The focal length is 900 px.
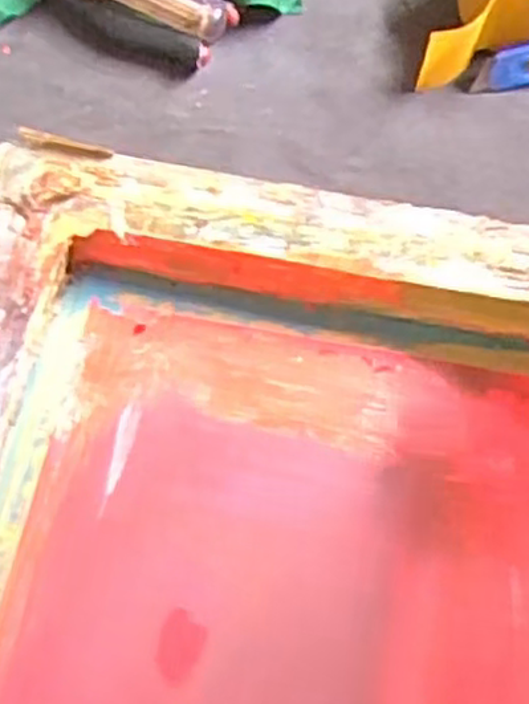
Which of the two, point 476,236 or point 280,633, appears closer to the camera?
point 280,633

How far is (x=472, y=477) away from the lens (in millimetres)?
397

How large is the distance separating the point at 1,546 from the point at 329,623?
138mm

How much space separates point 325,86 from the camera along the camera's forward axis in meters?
0.47

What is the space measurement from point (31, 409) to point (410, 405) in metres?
0.17

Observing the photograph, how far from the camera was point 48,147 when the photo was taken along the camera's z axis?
0.42 m

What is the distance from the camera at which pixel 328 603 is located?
37.5 cm

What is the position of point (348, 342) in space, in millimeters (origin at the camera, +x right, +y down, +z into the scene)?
(38, -5, 418)

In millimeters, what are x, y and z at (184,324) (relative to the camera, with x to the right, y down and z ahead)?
(-37, -13, 418)

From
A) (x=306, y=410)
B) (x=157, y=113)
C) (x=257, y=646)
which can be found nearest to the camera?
(x=257, y=646)

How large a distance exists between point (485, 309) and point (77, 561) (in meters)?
0.21

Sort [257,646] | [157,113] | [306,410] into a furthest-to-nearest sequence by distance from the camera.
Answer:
[157,113] → [306,410] → [257,646]

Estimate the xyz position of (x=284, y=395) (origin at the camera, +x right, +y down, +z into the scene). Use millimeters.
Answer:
(9, 20, 407)

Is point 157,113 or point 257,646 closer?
point 257,646

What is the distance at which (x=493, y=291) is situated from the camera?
40.0cm

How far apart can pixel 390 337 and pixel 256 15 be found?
0.641ft

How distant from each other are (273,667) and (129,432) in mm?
114

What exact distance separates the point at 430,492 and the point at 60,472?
0.16 meters

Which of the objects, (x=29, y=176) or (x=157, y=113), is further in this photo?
(x=157, y=113)

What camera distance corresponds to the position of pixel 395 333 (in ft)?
1.39

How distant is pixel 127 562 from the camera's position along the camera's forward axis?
0.38 meters

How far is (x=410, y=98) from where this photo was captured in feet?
1.56

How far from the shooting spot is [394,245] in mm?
406
